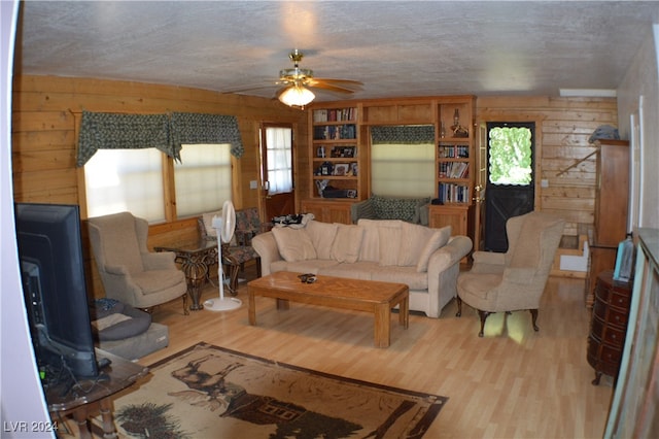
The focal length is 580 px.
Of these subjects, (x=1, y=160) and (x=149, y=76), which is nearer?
(x=1, y=160)

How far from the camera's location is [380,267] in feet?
20.5

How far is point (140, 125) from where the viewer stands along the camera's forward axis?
6555 mm

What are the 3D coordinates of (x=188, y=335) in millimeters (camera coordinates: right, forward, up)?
(-1340, 5484, -1105)

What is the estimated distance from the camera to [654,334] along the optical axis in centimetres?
253

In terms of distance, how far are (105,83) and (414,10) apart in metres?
4.21

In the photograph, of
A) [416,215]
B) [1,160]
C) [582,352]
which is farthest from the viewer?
[416,215]

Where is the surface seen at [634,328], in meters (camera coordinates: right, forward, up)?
(1.62, 3.05, -0.58)

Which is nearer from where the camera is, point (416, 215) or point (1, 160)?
point (1, 160)

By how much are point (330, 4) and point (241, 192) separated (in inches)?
214

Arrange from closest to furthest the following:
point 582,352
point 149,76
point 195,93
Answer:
point 582,352 < point 149,76 < point 195,93

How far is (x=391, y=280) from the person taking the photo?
5.92 m

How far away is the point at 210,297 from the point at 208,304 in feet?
1.56

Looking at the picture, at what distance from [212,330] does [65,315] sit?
12.8 ft

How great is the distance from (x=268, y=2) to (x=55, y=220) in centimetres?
163

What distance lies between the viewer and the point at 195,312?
245 inches

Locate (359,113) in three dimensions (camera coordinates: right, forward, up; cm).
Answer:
(48, 918, 168)

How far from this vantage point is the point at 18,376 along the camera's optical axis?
76.7 inches

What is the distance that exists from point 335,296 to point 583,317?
8.76ft

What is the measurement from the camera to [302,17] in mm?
3211

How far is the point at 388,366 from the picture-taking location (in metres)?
4.67

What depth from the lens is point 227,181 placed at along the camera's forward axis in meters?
8.06

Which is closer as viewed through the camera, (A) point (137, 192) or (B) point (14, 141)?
(B) point (14, 141)
